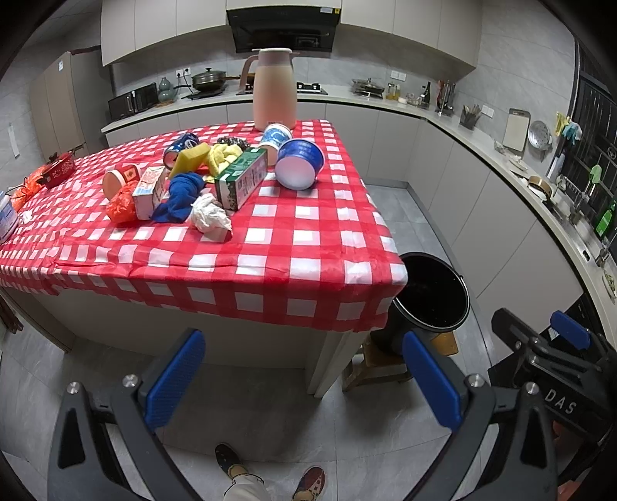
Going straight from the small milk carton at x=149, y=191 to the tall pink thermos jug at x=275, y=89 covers 45 cm.
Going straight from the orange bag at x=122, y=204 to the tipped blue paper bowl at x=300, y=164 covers 31 cm.
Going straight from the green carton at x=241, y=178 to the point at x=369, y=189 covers 197 cm.
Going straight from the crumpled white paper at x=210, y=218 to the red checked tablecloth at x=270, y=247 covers 9 cm.
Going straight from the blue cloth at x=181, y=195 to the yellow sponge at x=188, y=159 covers 8 cm.
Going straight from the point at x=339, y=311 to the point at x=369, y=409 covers 89 cm.
